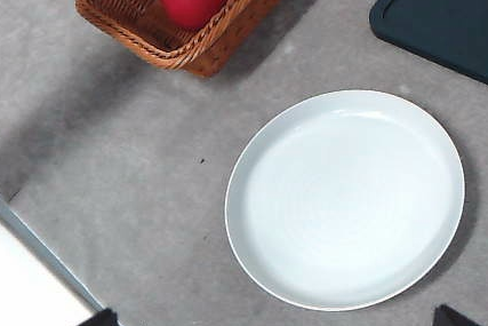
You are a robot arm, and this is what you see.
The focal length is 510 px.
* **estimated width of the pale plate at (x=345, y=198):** 18 centimeters
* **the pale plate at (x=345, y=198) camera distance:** 41 centimeters
